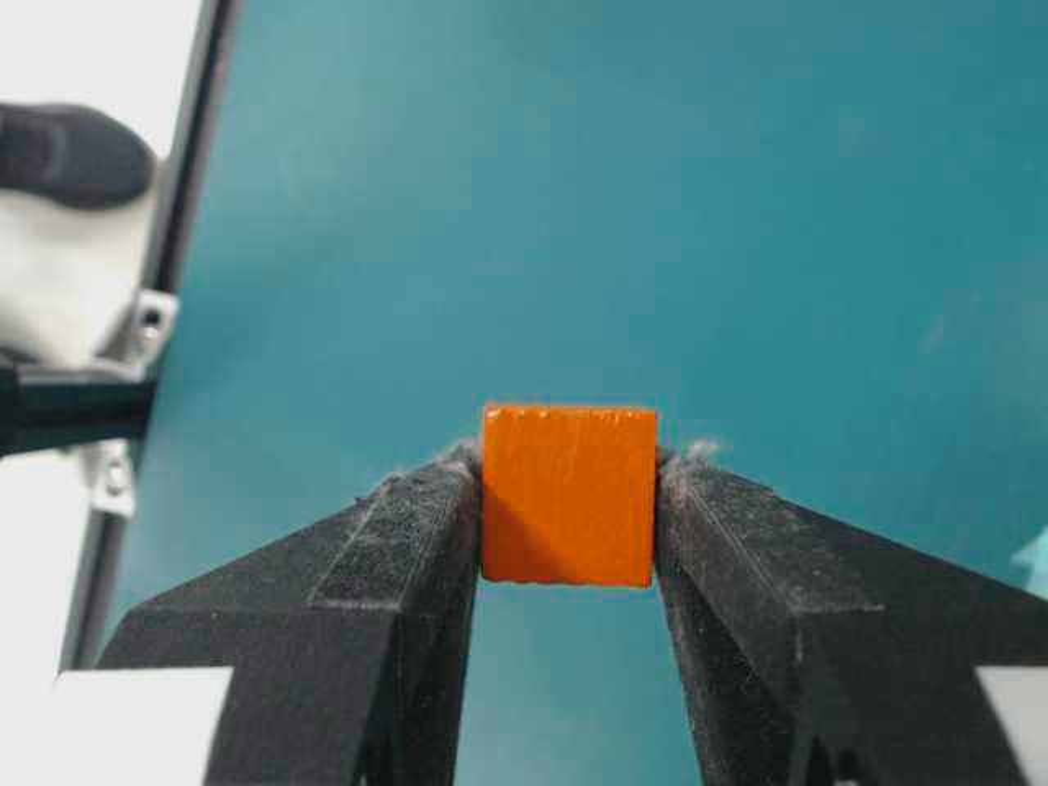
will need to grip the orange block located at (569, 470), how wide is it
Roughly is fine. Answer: Just about 22 millimeters.
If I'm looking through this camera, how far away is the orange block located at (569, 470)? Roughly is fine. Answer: The depth is 138 millimeters.
